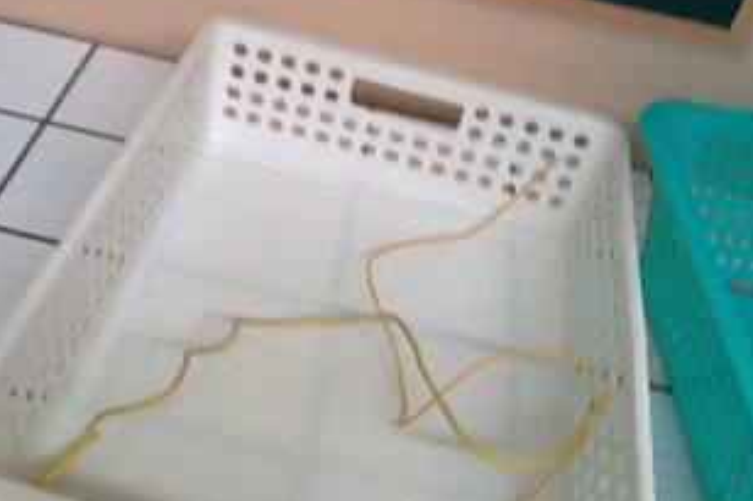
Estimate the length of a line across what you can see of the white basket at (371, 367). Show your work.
Real size ≈ 25.1 cm
Edges: (52, 261), (651, 461)
Size in pixels = √((651 - 52)² + (461 - 261)²) = 632 px
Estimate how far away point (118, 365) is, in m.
0.467
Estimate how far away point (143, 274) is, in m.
0.515
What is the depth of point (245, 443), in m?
0.442
